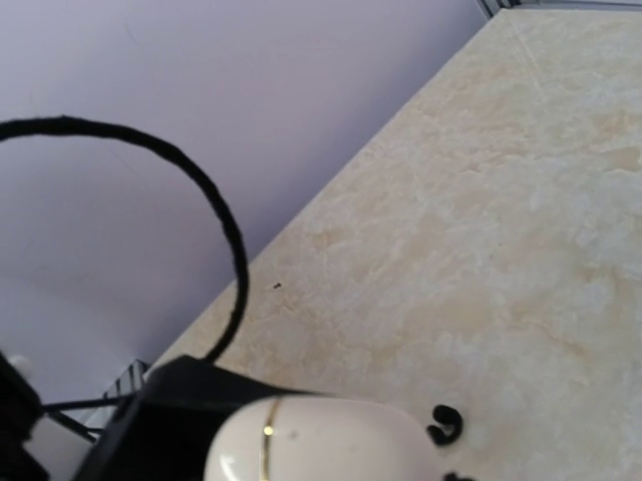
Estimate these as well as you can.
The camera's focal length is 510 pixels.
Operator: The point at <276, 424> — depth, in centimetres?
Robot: 8.6cm.
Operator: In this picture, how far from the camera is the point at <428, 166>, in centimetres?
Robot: 53.4cm.
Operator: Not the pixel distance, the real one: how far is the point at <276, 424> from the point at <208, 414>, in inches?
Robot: 2.3in.
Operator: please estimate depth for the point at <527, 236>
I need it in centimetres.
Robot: 38.7cm.
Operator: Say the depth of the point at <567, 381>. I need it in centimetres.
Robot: 29.4cm.
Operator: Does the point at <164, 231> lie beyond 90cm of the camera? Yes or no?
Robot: No.
